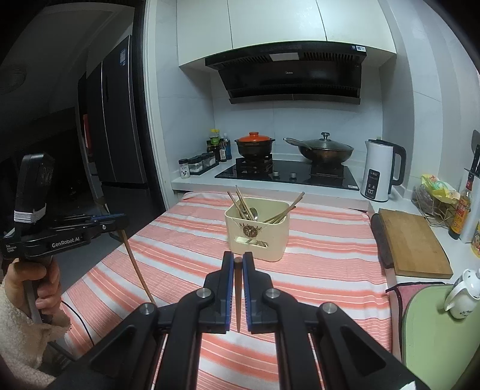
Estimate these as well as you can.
> If you counted objects on each side of the photo's vertical midline, which side's count, left or right, would leave out the kettle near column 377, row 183?
left
> Would it be wrong to say the kettle is in the right half of the picture?
no
